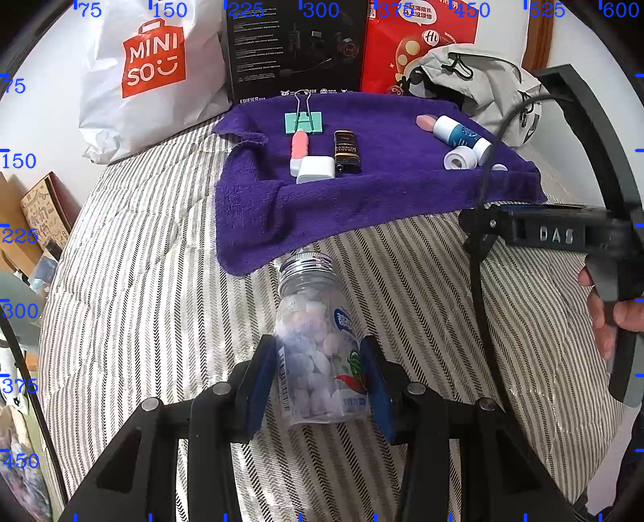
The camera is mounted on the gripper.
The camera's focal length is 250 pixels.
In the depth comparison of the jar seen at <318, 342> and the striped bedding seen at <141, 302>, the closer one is the jar.
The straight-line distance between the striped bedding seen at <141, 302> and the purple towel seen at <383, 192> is 18.1 cm.
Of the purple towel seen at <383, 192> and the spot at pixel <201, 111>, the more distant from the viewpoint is the spot at pixel <201, 111>.
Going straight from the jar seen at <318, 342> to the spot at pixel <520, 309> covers 15.5 cm.
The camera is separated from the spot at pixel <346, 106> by 26.8 cm.
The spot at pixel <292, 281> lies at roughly 12.4 cm from the camera.
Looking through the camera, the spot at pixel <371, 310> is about 13.8 cm away.
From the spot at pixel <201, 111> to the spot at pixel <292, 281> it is 31.5 cm.
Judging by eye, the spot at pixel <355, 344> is 10.5 cm from the camera.
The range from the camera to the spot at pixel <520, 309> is 13.7 cm.
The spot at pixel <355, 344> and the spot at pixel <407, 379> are 3.1 cm apart.
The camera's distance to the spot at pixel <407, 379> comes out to 8.0 cm.
